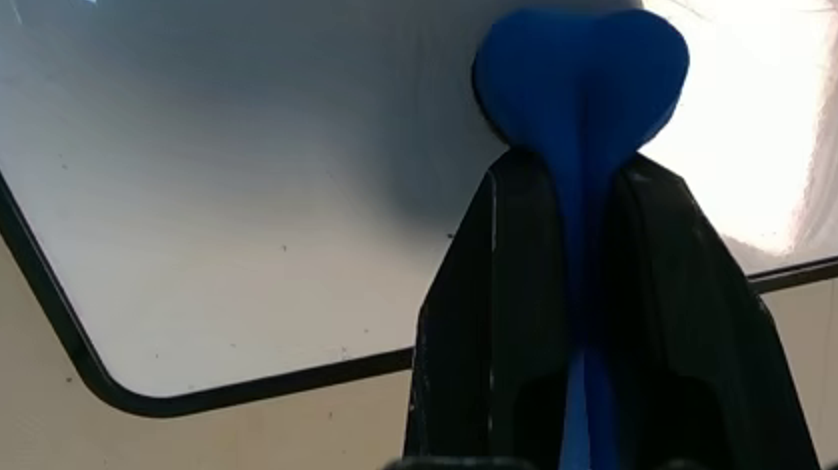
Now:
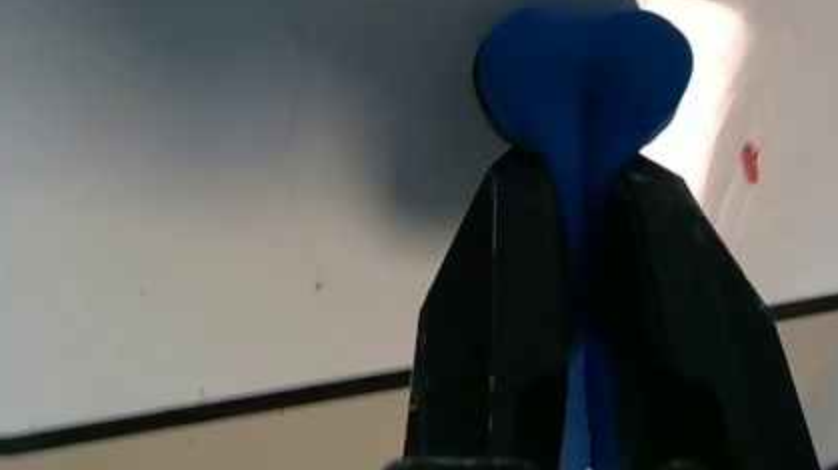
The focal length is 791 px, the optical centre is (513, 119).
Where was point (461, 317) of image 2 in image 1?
on the gripper
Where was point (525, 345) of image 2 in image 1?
on the gripper
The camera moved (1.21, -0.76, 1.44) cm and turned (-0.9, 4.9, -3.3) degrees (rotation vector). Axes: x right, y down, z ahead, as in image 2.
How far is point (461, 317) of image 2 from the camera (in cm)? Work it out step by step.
In image 1: it moves with the camera, so can't triangulate
Estimated depth ≈ 8.2 cm
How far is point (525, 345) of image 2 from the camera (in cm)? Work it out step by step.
In image 1: it moves with the camera, so can't triangulate
Estimated depth ≈ 7.8 cm
